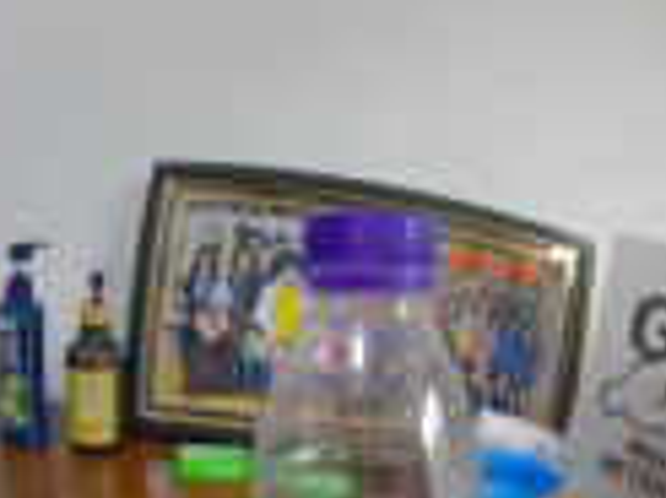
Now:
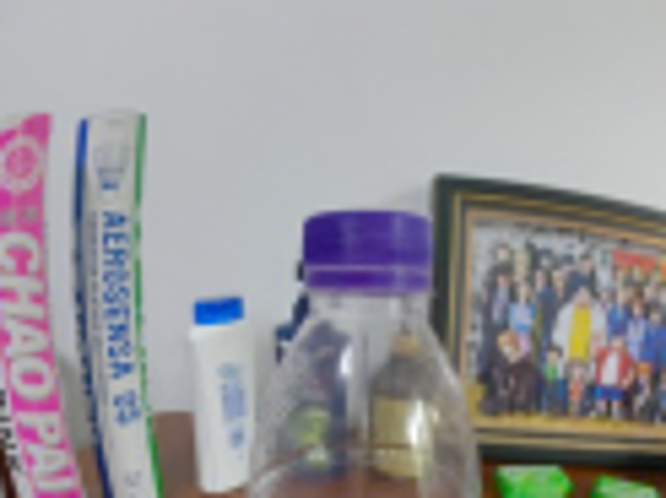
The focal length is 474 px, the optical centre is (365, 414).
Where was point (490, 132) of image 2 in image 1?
[229, 118]
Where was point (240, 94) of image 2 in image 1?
[31, 95]
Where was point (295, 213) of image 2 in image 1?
[48, 202]
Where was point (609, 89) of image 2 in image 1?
[372, 70]
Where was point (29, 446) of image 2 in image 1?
out of view
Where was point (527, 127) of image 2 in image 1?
[269, 111]
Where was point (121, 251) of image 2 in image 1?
out of view
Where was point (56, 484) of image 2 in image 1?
out of view
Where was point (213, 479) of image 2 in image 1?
out of view
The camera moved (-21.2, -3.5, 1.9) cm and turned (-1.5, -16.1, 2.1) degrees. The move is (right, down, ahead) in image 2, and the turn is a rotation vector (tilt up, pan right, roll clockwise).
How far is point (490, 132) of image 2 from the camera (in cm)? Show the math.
Same point in image 1: (229, 118)
Lens distortion: too large to triangulate
Estimated depth ≈ 53.1 cm
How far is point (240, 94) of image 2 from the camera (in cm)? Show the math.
Same point in image 1: (31, 95)
Lens distortion: too large to triangulate
Estimated depth ≈ 52.9 cm
